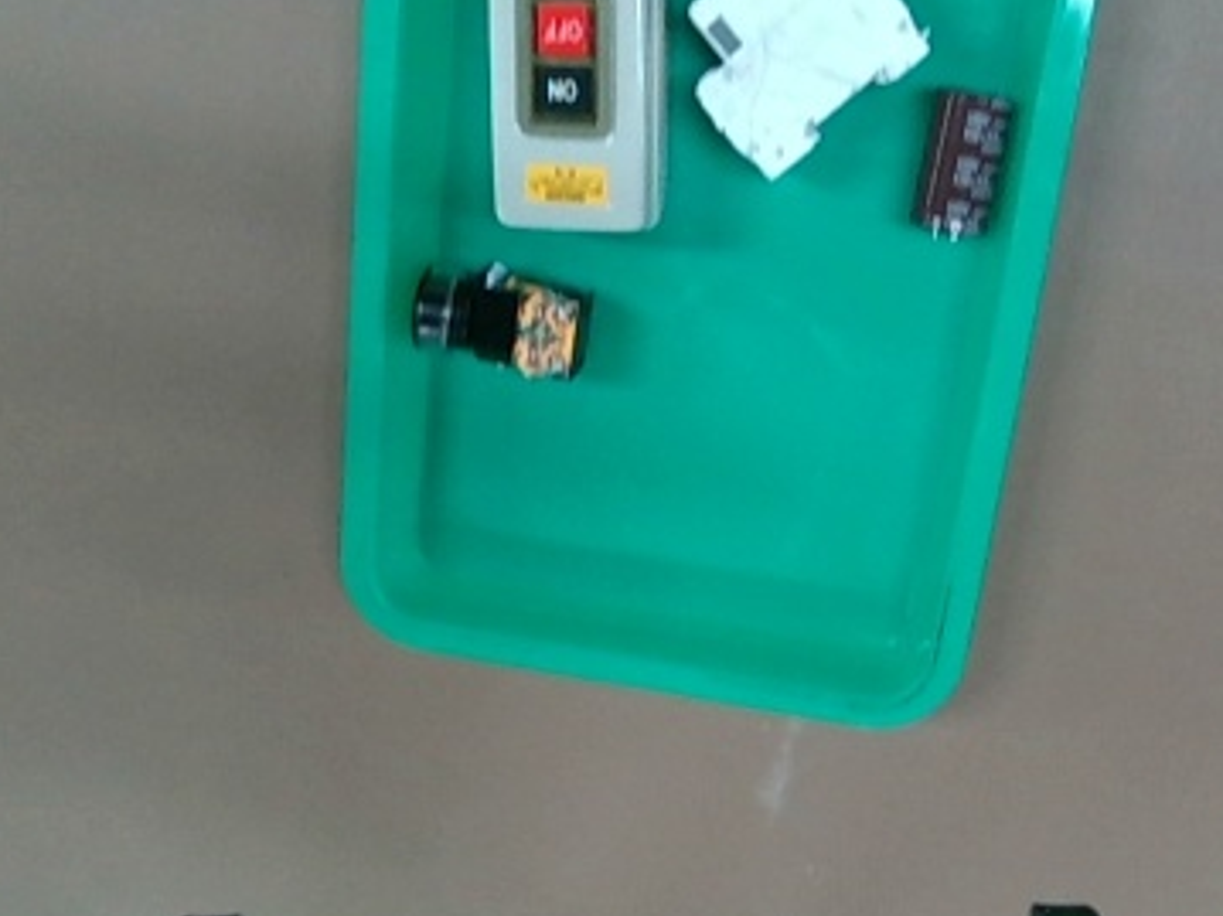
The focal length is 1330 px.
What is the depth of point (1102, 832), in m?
0.583
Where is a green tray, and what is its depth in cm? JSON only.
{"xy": [744, 515], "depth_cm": 55.6}
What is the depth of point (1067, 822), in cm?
58.3
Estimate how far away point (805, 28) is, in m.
0.461
